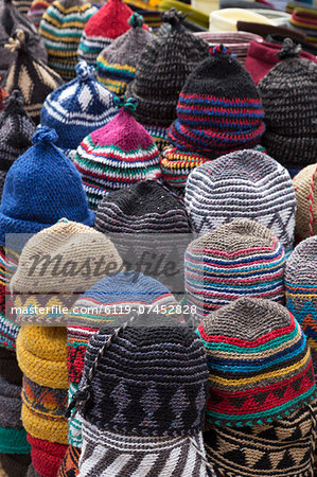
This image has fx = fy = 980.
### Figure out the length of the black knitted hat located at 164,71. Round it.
Estimated 0.3 m.

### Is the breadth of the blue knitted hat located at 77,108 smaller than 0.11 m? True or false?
false

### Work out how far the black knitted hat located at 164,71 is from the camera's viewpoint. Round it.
About 2.4 m.

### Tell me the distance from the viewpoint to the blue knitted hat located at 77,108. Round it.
It's roughly 2.5 m from the lens.

